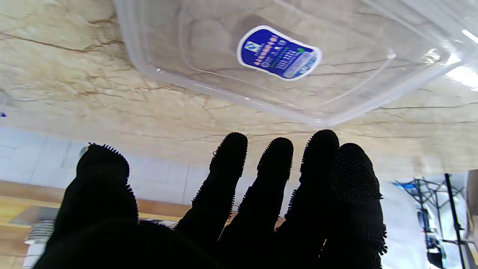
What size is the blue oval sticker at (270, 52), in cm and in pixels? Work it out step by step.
True span ≈ 6.2 cm
Opposite edges: (240, 39), (313, 70)
Span in the image = √((313 - 240)² + (70 - 39)²) = 79 px
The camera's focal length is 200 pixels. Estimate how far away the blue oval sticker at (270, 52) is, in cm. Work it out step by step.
Distance = focal length · true span / span in the image = 200 · 6.2 / 79 = 15.7 cm
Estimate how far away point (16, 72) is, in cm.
22.7
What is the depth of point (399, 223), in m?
2.280
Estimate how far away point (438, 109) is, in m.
0.185
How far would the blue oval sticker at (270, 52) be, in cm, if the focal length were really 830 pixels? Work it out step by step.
Distance = focal length · true span / span in the image = 830 · 6.2 / 79 = 65.1 cm
